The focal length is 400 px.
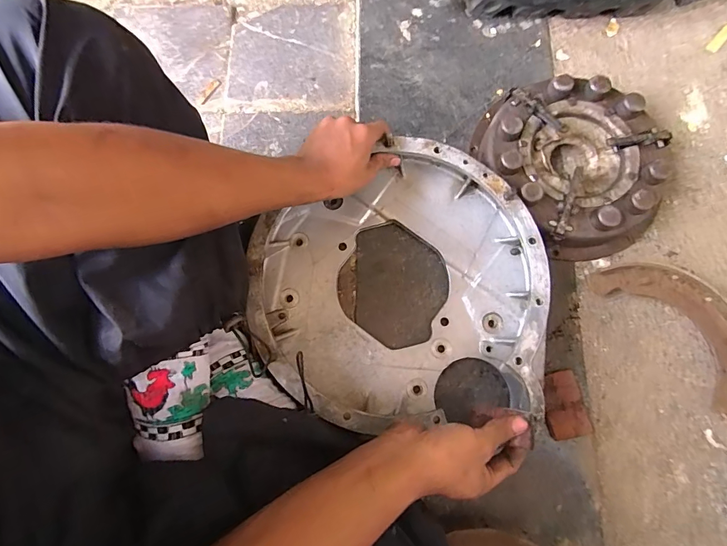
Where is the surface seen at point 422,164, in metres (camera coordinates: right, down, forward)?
(0.080, -0.148, 0.545)

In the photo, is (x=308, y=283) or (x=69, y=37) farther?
(x=308, y=283)

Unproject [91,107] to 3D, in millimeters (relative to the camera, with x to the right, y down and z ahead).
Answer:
(-206, -125, 301)

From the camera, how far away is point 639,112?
1.712 feet

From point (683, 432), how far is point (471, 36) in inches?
24.13

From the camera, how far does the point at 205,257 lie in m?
0.386

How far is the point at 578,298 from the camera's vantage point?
52.3 centimetres

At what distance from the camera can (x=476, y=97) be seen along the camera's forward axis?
587 millimetres

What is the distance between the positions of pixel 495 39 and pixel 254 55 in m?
0.375

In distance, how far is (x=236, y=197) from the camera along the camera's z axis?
0.341 metres

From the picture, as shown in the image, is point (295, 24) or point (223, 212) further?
point (295, 24)

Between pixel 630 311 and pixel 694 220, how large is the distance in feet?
0.532

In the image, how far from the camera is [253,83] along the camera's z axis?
24.32 inches

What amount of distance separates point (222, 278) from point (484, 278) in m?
0.318

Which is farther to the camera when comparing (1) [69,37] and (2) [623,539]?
(2) [623,539]

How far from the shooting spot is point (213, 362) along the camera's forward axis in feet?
1.408

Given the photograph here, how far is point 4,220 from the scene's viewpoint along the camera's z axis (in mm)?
221

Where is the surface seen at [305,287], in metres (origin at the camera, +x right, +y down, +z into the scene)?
(-0.077, 0.019, 0.525)

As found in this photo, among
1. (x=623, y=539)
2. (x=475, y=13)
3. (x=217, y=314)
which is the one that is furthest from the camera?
(x=475, y=13)

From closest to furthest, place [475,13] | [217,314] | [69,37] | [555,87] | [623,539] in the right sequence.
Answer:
[69,37] < [217,314] < [623,539] < [555,87] < [475,13]

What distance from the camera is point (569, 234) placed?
49.6 cm

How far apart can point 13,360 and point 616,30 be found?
85.9cm

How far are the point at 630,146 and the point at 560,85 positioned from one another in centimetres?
12.1
